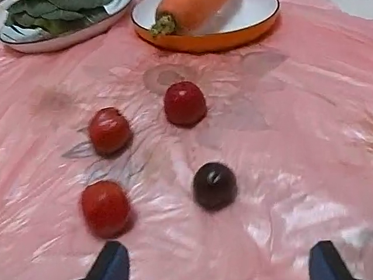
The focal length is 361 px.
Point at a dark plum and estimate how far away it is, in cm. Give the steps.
Position in the image: (214, 186)
Edge pixels: (210, 162), (218, 211)
Span in pixels = sqrt((218 - 210)**2 + (211 - 162)**2) = 50 px
Real span ~ 3.0 cm
Depth = focal length * real span / span in pixels = 361 * 3.0 / 50 = 21.7 cm
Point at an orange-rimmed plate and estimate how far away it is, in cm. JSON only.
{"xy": [259, 9], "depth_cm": 39.2}
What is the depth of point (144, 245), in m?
0.20
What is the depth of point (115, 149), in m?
0.25
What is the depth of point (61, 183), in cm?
23.5
